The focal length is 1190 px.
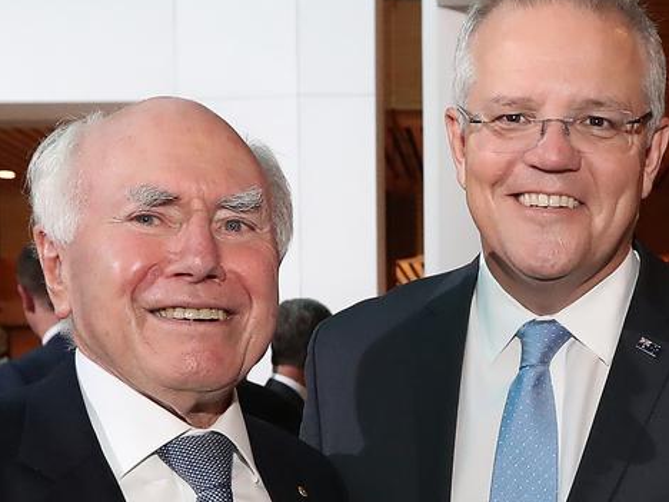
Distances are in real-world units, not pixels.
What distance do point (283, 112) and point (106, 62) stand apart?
142 centimetres

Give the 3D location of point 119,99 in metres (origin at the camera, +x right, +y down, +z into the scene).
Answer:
(-1.54, -1.08, 8.59)

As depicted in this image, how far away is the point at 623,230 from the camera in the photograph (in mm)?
1829

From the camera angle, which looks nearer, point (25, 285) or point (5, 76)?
point (25, 285)

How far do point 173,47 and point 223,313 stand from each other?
280 inches

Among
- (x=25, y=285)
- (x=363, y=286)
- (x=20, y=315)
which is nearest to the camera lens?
(x=25, y=285)

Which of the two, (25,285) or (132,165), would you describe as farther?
(25,285)

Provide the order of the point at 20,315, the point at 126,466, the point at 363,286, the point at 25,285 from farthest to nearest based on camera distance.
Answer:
the point at 20,315 > the point at 363,286 > the point at 25,285 > the point at 126,466

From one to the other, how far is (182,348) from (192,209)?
185 millimetres

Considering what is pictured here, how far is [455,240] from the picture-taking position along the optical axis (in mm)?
6211

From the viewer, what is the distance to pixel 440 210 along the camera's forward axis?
20.5 feet

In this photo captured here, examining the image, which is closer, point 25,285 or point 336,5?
point 25,285

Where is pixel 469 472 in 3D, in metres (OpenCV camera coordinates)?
(0.22, 0.35, 1.88)

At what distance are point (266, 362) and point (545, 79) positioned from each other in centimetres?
615

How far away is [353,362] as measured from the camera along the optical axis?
2098mm

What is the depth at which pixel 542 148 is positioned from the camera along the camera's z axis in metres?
1.76

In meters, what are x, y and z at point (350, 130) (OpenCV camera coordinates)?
(0.11, -0.82, 8.12)

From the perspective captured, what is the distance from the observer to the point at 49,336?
395cm

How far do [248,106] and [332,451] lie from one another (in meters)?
6.28

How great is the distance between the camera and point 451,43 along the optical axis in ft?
20.4

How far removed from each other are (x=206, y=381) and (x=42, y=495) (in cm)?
26

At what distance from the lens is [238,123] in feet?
27.1

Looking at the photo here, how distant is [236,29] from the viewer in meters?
8.20
